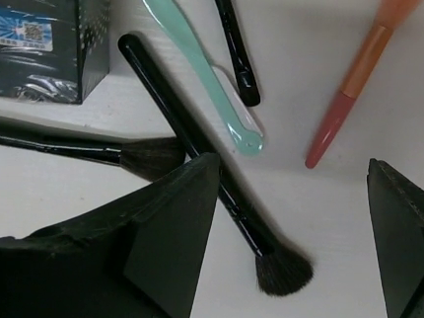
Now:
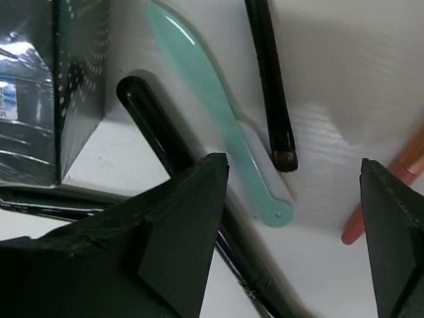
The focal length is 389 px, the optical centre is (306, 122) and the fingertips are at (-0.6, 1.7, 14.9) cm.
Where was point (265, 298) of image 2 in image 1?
[248, 222]
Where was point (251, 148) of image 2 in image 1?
[224, 88]
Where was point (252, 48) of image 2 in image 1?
[215, 8]
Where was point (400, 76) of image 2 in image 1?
[330, 19]
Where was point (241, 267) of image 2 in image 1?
[225, 190]
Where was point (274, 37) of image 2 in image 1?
out of view
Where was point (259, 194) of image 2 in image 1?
[233, 127]
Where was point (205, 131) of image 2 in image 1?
[187, 76]
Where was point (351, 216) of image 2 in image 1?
[312, 143]
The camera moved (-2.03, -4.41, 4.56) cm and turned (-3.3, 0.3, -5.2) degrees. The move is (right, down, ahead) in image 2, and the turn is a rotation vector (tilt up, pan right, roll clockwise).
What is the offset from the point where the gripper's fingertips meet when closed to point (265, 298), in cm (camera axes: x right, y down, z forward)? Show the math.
In image 1: (248, 222)
Lens distortion: small
Without the rotation = (248, 222) rotated by (3.3, -0.3, 5.2) degrees = (239, 193)
Shift in y = 193 - 298 = -105 px
Pixels from centre = 193 - 122 = 71 px
Depth = (focal length * move down - pixels from centre * move ahead) / shift = (389 * (-4.41) - 71 * 4.56) / (-105) = (-1715.49 - 323.76) / (-105) = -2039.25 / (-105) = 19.4 cm
Right of the camera = (x - centre x) * depth / focal length = (265 - 306) * 19.4 / 389 = -2.0 cm
Down from the camera = (y - centre y) * depth / focal length = (298 - 122) * 19.4 / 389 = 8.8 cm
Offset = (right, down, depth) - fingertips = (-2.0, 8.8, 19.4) - (-0.6, 1.7, 14.9) = (-1.4, 7.1, 4.5) cm
Is that point where the fingertips would close? no
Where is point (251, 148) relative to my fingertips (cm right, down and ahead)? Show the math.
In image 1: (224, 88)
Lens distortion: small
Without the rotation = (224, 88) rotated by (3.3, -0.3, 5.2) degrees = (226, 58)
Shift in y = 58 - 148 = -90 px
Pixels from centre = 58 - 122 = -64 px
Depth = (focal length * move down - pixels from centre * move ahead) / shift = (389 * (-4.41) - (-64) * 4.56) / (-90) = (-1715.49 - (-291.84)) / (-90) = -1423.65 / (-90) = 15.8 cm
Right of the camera = (x - centre x) * depth / focal length = (251 - 306) * 15.8 / 389 = -2.2 cm
Down from the camera = (y - centre y) * depth / focal length = (148 - 122) * 15.8 / 389 = 1.1 cm
Offset = (right, down, depth) - fingertips = (-2.2, 1.1, 15.8) - (-0.6, 1.7, 14.9) = (-1.6, -0.6, 0.9) cm
Is that point where the fingertips would close? maybe
